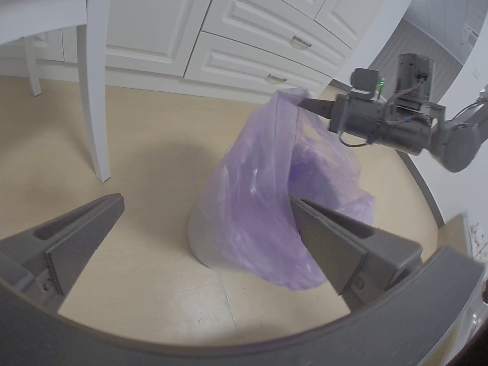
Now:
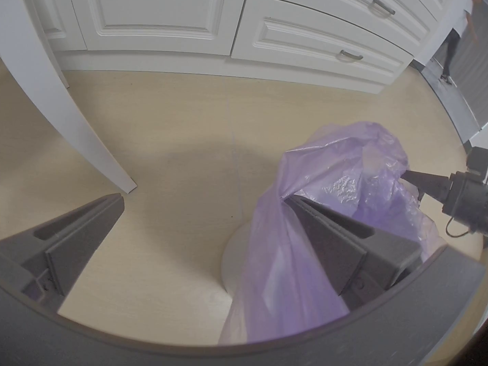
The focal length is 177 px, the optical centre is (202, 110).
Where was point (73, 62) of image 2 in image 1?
[46, 72]
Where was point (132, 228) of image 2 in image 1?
hidden
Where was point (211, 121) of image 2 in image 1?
[168, 127]
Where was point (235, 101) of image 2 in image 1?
[186, 112]
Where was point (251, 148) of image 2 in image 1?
[200, 147]
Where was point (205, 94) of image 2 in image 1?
[162, 107]
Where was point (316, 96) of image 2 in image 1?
[251, 111]
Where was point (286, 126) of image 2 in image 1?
[227, 132]
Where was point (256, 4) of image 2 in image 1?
[205, 39]
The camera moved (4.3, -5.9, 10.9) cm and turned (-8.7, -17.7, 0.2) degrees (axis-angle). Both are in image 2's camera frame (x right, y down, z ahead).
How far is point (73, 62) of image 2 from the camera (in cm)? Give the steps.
Match in image 1: (46, 72)
Lens distortion: too large to triangulate
Depth by eye ≈ 46.6 cm
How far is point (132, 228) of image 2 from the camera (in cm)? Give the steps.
Match in image 1: hidden, so can't triangulate
Depth by eye ≈ 27.9 cm
